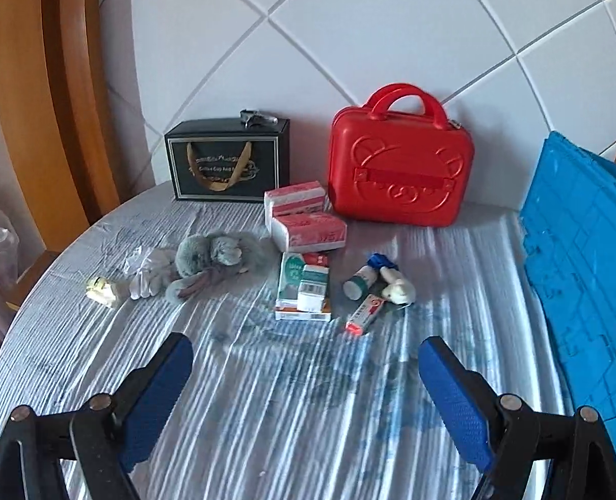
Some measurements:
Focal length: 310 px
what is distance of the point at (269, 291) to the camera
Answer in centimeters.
~52.4 cm

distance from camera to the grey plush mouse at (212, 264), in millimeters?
~507 mm

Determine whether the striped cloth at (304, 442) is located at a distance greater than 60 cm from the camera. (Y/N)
N

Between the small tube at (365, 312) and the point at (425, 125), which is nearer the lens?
the small tube at (365, 312)

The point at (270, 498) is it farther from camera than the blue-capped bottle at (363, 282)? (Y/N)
N

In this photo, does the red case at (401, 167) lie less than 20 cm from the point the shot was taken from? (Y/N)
N

